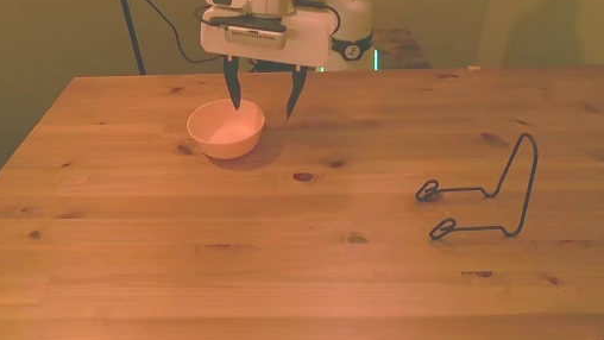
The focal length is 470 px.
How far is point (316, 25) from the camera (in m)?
0.667
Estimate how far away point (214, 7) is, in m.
0.684
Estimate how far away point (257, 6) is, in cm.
64.9
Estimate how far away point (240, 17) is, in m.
0.684
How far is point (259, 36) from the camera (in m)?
0.696
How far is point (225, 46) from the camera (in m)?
0.717
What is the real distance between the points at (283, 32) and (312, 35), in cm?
4.3
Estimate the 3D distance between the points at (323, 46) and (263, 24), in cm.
9.3
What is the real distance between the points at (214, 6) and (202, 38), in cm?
6.0
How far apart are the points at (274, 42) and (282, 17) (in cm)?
4.1
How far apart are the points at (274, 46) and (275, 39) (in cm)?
1.1
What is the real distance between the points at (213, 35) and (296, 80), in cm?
14.4
